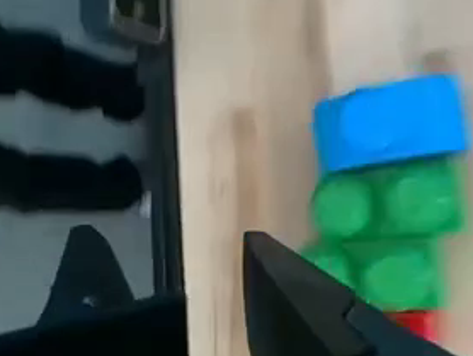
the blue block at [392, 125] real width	0.03m.
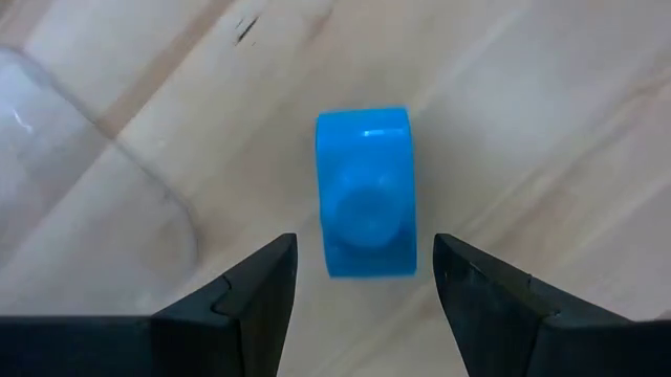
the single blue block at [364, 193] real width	0.03m.
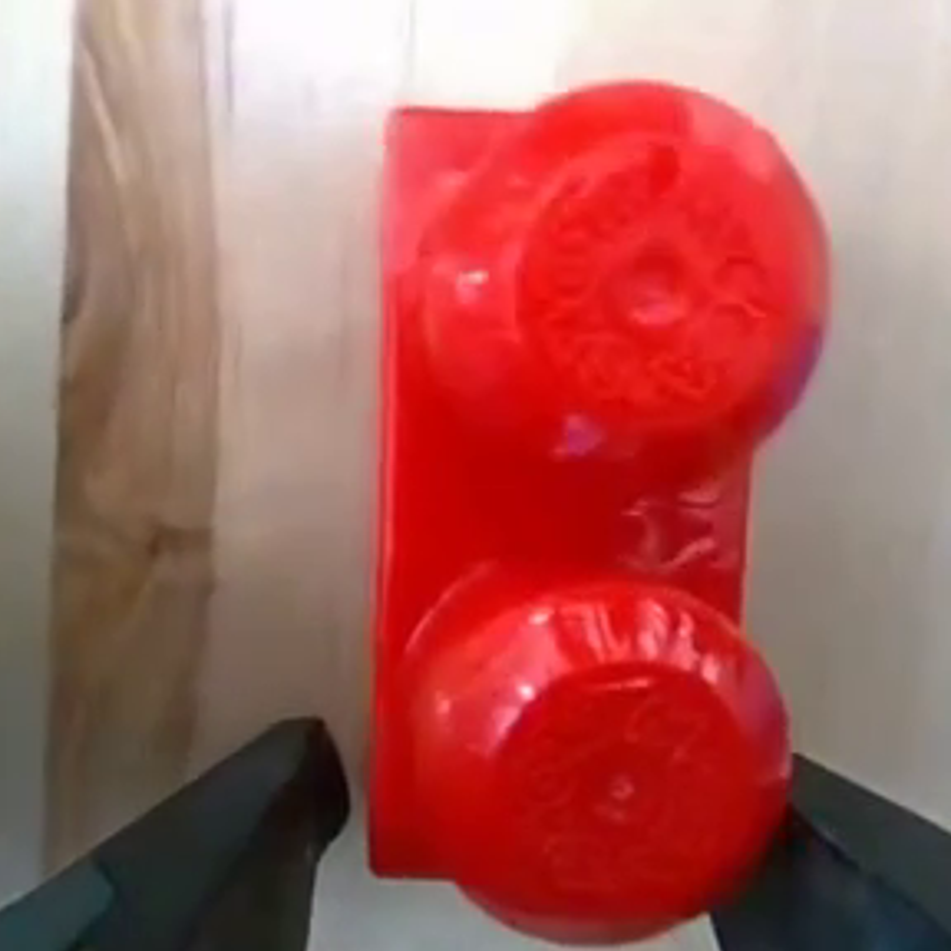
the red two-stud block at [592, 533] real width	0.03m.
